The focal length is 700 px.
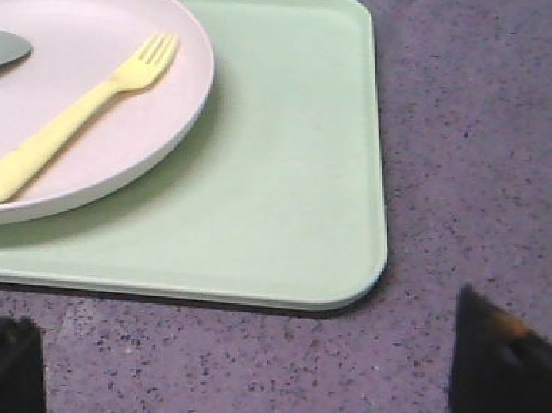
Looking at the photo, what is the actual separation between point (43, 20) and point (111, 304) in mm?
226

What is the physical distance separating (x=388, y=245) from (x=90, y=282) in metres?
0.140

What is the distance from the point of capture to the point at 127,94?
15.98 inches

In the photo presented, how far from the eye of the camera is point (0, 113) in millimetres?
385

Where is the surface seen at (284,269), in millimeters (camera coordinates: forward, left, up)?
(323, -4, -29)

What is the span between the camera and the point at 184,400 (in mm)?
278

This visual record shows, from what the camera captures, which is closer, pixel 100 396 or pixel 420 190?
pixel 100 396

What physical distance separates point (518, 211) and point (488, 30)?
0.564 ft

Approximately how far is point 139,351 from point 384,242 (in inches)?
4.69

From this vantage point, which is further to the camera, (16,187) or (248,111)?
(248,111)

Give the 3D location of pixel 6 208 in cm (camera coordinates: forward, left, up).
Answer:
(29.9, 11.7, -0.1)

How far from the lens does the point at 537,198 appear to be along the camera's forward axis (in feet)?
1.207

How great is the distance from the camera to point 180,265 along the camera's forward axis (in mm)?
322

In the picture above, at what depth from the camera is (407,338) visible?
305 mm

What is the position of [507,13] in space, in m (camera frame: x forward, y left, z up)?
(0.497, -0.160, 0.135)

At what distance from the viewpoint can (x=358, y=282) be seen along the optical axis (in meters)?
0.312

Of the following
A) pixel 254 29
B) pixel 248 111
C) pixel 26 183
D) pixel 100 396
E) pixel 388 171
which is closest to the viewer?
pixel 100 396

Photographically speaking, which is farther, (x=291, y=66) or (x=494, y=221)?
(x=291, y=66)

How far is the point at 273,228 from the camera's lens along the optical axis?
34.1 centimetres

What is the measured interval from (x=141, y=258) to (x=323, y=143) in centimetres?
12.3

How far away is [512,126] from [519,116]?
0.012m

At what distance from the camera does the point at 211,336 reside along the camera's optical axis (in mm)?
299

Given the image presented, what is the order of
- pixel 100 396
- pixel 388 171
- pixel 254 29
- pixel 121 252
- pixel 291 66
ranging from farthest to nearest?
1. pixel 254 29
2. pixel 291 66
3. pixel 388 171
4. pixel 121 252
5. pixel 100 396
